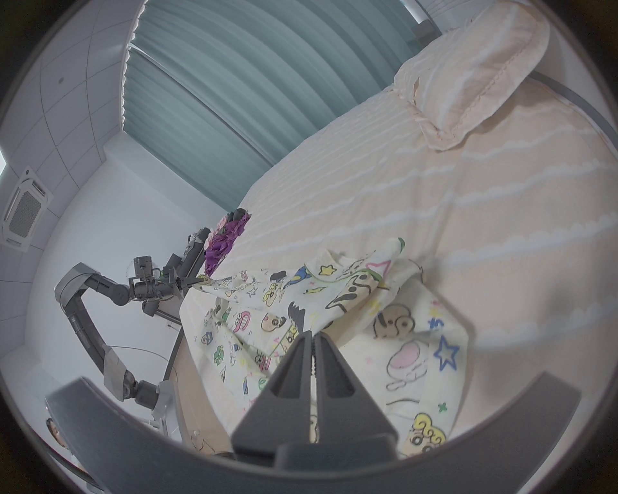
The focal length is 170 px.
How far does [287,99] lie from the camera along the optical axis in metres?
1.076

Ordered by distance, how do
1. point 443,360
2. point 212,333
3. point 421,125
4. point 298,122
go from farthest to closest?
1. point 298,122
2. point 212,333
3. point 421,125
4. point 443,360

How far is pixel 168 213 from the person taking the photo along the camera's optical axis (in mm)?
2205

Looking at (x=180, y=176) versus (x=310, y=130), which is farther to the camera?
(x=180, y=176)

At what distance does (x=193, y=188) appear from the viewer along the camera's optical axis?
2423 mm

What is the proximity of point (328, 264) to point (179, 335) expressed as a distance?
3.236m

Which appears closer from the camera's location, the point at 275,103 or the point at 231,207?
the point at 275,103

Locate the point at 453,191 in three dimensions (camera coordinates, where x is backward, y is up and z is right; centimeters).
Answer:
(-15.8, 6.9, 17.8)

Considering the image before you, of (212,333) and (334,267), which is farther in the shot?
(212,333)

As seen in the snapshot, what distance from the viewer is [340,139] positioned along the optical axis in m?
0.561

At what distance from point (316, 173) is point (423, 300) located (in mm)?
486

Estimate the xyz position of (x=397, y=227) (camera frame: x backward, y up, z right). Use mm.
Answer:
(-193, 26, 112)

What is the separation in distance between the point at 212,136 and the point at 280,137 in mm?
837

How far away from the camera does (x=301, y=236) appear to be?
348 mm

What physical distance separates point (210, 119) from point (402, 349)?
2.165 m

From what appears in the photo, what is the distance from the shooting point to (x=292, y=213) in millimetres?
449

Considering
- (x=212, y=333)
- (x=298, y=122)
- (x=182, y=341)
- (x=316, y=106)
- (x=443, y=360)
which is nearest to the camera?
(x=443, y=360)

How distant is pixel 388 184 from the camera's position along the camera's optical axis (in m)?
0.242

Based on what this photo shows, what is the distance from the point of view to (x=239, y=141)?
1511mm

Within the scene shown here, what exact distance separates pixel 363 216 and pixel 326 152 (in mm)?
445

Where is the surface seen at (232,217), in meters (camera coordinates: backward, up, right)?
(-0.935, 0.181, -0.456)

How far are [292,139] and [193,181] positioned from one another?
1981mm

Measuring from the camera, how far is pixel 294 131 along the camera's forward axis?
51.89 inches
